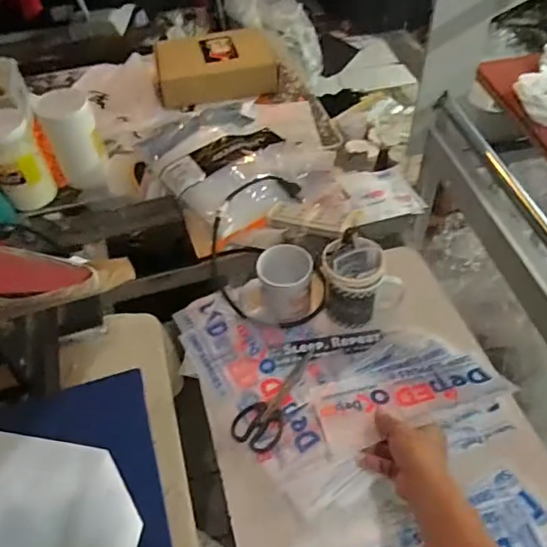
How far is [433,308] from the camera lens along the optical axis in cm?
81.0

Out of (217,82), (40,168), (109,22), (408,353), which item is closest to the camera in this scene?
(408,353)

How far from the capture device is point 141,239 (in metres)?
1.383

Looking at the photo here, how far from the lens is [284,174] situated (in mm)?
963

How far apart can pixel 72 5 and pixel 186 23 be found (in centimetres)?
44.8

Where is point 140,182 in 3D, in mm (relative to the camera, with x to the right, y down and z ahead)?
(-258, -175, 998)

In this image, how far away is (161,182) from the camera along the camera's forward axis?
958 mm

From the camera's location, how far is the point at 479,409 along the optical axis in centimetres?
67.7

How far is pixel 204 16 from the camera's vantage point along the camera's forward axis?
7.387 ft

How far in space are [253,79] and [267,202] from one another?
0.364 m

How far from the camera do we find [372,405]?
0.661 meters

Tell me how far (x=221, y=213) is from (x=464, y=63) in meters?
0.607

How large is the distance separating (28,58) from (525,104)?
1.779m

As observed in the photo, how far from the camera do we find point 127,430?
55.6 centimetres

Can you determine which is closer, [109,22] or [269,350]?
[269,350]

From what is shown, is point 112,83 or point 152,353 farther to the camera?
point 112,83

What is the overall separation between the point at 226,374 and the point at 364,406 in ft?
0.660

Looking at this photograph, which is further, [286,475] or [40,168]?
[40,168]

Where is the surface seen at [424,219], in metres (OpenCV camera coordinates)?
(0.376, -0.135, 1.280)

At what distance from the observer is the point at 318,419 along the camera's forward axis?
67.1 cm

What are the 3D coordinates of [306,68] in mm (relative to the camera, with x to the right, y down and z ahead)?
(139, -848, 2133)

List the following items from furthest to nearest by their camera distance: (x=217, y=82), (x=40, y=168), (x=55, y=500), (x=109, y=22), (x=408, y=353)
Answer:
1. (x=109, y=22)
2. (x=217, y=82)
3. (x=40, y=168)
4. (x=408, y=353)
5. (x=55, y=500)

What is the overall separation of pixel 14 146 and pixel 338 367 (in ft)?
2.127
